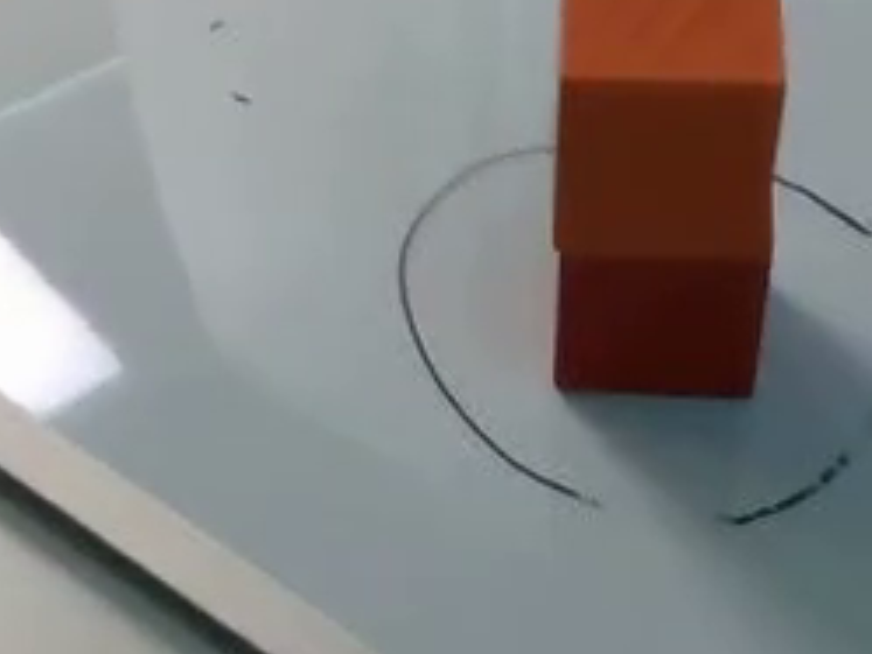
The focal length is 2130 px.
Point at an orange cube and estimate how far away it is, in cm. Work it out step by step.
Position in the image: (674, 36)
Opposite edges: (560, 167), (773, 176)
Span in the image = √((773 - 560)² + (176 - 167)²) = 213 px
True span ≈ 4.7 cm
Depth = focal length × true span / span in the image = 2130 × 4.7 / 213 = 47.0 cm
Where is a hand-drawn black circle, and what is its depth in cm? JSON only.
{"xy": [814, 197], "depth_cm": 57.9}
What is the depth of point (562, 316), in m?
0.506
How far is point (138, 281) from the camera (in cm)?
55.7
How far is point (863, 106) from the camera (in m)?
0.607
